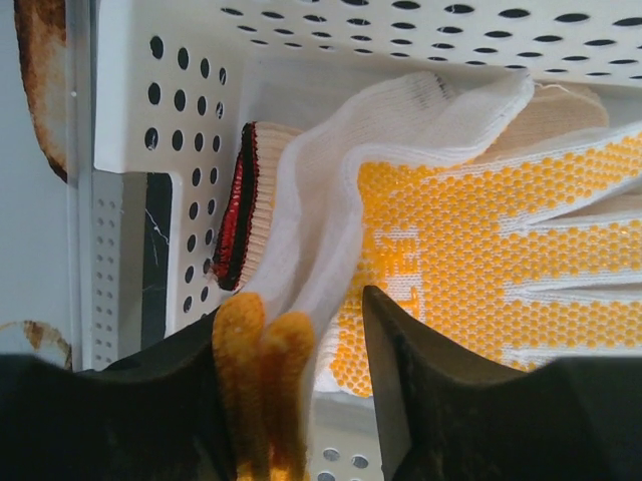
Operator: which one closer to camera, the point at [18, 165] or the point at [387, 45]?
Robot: point at [387, 45]
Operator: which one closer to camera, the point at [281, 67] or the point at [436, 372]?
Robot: point at [436, 372]
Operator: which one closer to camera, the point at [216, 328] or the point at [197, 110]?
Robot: point at [216, 328]
